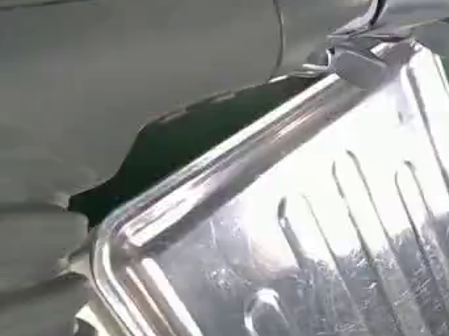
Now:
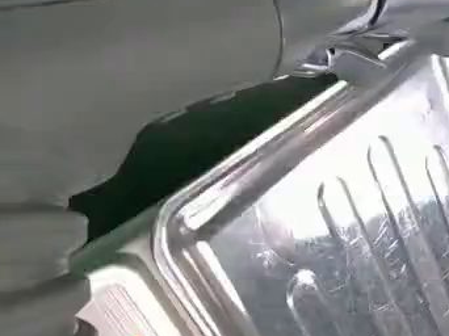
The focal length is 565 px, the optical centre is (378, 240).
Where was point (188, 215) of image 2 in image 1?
[132, 231]
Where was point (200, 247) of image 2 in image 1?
[146, 264]
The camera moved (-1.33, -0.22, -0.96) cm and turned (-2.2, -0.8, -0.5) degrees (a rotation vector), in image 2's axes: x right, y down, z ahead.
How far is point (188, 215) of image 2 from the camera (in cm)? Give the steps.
Match in image 1: (132, 231)
Lens distortion: small
Without the rotation = (132, 231) rotated by (2.2, 0.8, 0.5) degrees = (141, 207)
Parallax in x = 141 - 188 = -47 px
Pixels from centre = 141 - 378 = -237 px
Depth = (focal length * move right - pixels from centre * move ahead) / parallax = (565 * (-1.33) - (-237) * (-0.96)) / (-47) = (-751.45 - 227.52) / (-47) = -978.97 / (-47) = 20.8 cm
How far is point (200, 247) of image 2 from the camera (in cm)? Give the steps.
Match in image 1: (146, 264)
Lens distortion: small
Without the rotation = (146, 264) rotated by (2.2, 0.8, 0.5) degrees = (155, 240)
Parallax in x = 155 - 200 = -45 px
Pixels from centre = 155 - 378 = -223 px
Depth = (focal length * move right - pixels from centre * move ahead) / parallax = (565 * (-1.33) - (-223) * (-0.96)) / (-45) = (-751.45 - 214.08) / (-45) = -965.53 / (-45) = 21.5 cm
